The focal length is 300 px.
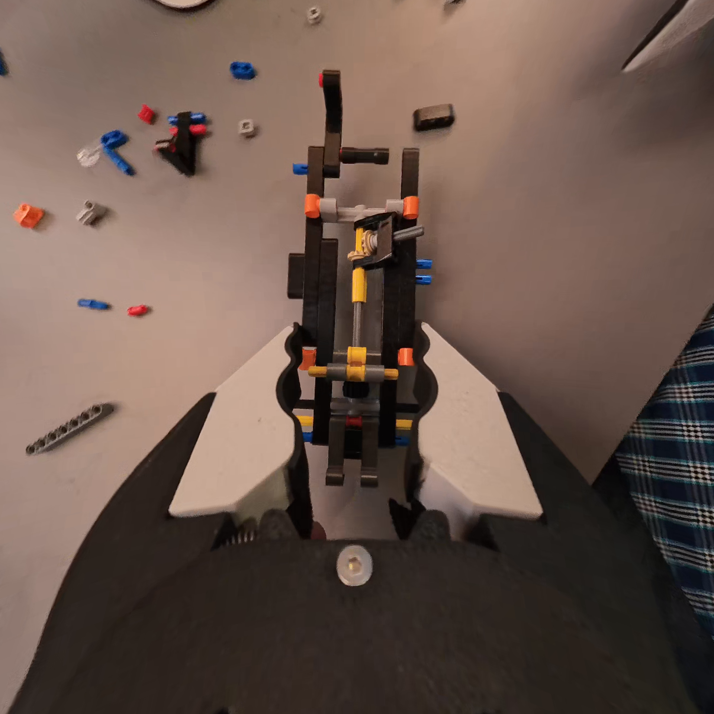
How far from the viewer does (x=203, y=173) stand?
0.19 meters

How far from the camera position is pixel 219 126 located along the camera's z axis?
0.635 feet

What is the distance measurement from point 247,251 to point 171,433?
13.8 centimetres

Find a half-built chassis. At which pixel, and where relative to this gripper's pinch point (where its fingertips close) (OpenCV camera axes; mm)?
[359,293], offset (1, -16, -5)

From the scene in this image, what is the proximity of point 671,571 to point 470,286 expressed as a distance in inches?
6.91

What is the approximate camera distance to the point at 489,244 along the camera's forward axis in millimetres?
171

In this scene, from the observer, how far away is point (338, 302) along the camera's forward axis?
0.17 metres

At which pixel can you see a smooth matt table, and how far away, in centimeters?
(540, 232), 16.8 centimeters

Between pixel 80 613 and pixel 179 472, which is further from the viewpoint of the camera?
pixel 179 472

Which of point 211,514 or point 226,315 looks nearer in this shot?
point 211,514

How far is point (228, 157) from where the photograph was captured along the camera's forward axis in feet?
0.63

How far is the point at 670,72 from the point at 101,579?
316 mm

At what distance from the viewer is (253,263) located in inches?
7.26

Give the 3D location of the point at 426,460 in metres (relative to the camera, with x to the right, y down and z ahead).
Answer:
(0.016, 0.024, 0.070)

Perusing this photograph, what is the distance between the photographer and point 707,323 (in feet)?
0.54

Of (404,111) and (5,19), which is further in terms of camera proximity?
(5,19)

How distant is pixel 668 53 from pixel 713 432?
0.684 ft

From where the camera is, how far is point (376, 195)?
180mm

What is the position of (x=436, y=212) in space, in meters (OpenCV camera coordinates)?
(0.046, -0.084, 0.176)
